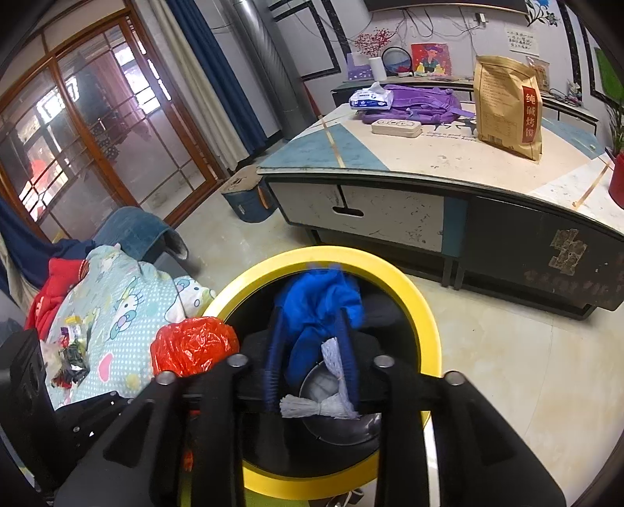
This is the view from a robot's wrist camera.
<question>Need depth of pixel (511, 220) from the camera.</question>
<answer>Approximately 36.8 centimetres.</answer>
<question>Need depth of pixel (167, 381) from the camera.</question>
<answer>Approximately 6.5 centimetres.</answer>
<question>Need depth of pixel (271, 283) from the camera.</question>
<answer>Approximately 30.0 centimetres.</answer>
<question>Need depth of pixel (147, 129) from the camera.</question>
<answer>Approximately 146.1 centimetres.</answer>
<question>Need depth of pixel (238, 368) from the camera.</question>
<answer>Approximately 7.7 centimetres.</answer>
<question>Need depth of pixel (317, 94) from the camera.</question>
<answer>Approximately 196.6 centimetres.</answer>
